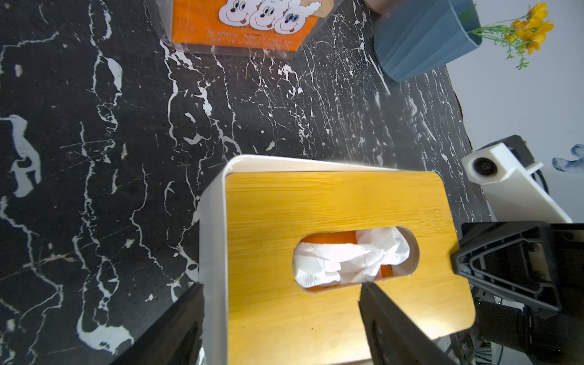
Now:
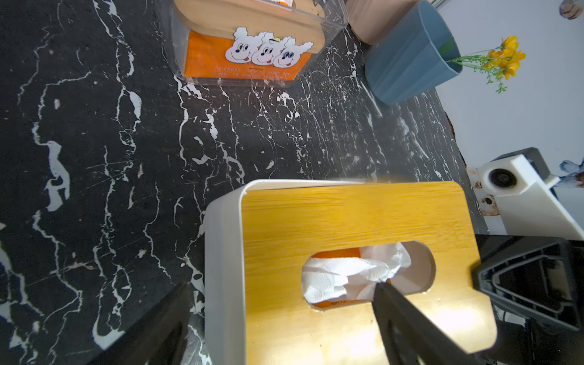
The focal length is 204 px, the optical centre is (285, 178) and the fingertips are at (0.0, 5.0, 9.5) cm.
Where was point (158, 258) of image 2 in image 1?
[148, 248]
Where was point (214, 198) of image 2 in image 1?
[209, 182]
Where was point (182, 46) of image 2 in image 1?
[167, 3]
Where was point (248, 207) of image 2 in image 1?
[238, 188]
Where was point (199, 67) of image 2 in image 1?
[188, 30]
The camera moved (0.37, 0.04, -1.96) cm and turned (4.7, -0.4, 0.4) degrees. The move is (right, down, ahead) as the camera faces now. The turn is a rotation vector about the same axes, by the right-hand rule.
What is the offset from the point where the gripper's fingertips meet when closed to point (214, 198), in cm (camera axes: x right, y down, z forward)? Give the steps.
Same point in image 1: (209, 182)
Lens distortion: small
Without the rotation = (209, 182) rotated by (-4.7, 0.4, -0.4) degrees = (210, 199)
Shift in x = 210 − 214 = -4 px, too small to triangulate
Depth ≈ 20.8 cm
Right of the camera = (x − centre x) × depth ÷ focal length = (214 − 285) × 20.8 ÷ 204 = -7.2 cm
Down from the camera = (y − centre y) × depth ÷ focal length = (198 − 178) × 20.8 ÷ 204 = 2.0 cm
From the fingertips = (right, down, depth) − fingertips = (-7.2, 2.0, 20.8) − (0.0, 5.0, 9.5) = (-7.2, -3.0, 11.3) cm
Would closing now pinch that exact spot? no
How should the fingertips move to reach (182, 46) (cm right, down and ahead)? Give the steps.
Same point in image 1: (167, 3)
Lens distortion: small
Without the rotation = (167, 3) rotated by (-4.7, 0.4, -0.4) degrees = (175, 32)
Shift in y = 32 − 46 = -14 px
Pixels from centre = 32 − 178 = -146 px
Depth = (focal length × move down − pixels from centre × move ahead) ÷ shift = (204 × 0.04 − (-146) × (-1.96)) ÷ (-14) = (8.16 − 286.16) ÷ (-14) = -278 ÷ (-14) = 19.9 cm
Right of the camera ≈ -10.1 cm
Down from the camera ≈ -12.1 cm
From the fingertips = (right, down, depth) − fingertips = (-10.1, -12.1, 19.9) − (0.0, 5.0, 9.5) = (-10.1, -17.1, 10.4) cm
Would closing now pinch that exact spot? no
